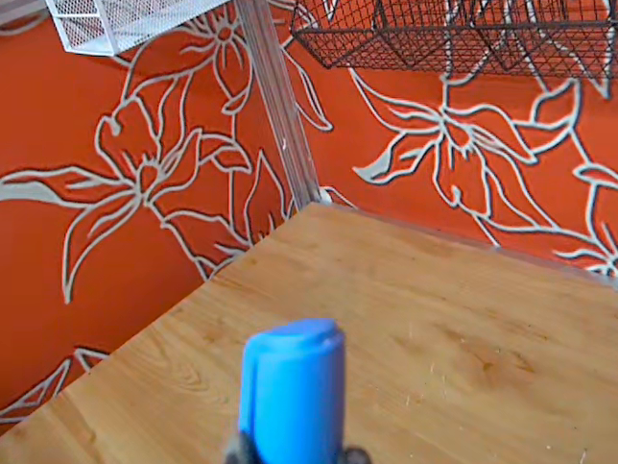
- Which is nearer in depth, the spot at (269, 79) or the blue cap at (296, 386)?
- the blue cap at (296, 386)
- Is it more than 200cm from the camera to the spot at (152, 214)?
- no
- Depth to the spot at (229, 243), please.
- around 101.8cm
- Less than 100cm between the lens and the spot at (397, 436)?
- yes
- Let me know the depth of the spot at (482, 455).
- around 58.3cm
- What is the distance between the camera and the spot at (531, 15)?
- around 63.3cm
